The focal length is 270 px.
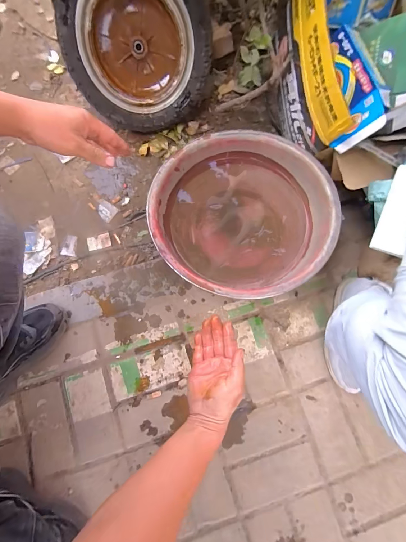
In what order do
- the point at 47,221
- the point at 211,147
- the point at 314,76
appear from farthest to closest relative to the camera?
the point at 47,221
the point at 211,147
the point at 314,76

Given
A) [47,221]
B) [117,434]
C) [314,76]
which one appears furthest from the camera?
[47,221]

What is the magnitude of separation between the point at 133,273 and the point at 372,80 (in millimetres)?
612

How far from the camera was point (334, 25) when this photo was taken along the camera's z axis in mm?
527

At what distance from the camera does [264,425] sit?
1.904 ft

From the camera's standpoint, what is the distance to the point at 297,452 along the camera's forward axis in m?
0.571

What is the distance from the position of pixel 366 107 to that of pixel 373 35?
0.414 ft

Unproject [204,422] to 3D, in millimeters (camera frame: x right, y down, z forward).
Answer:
(2, 213, 361)

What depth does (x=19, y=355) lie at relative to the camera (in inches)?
21.30

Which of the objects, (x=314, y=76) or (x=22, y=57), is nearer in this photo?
(x=314, y=76)

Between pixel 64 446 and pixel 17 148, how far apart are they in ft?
2.651

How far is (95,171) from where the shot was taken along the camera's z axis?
30.09 inches

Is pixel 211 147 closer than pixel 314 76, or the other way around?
pixel 314 76

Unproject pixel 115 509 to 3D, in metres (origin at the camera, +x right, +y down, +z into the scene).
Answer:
(-0.094, 0.258, 0.276)

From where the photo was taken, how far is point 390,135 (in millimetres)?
545

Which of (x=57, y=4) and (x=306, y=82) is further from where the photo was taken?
(x=57, y=4)

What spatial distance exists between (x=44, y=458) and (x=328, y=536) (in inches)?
24.50

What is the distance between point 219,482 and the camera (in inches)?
21.73

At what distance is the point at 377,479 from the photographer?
557 millimetres

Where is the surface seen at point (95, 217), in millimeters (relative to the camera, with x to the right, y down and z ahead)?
(-293, -141, 733)

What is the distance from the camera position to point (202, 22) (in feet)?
2.192

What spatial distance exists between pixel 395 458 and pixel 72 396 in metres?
0.727

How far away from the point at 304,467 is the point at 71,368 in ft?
1.848
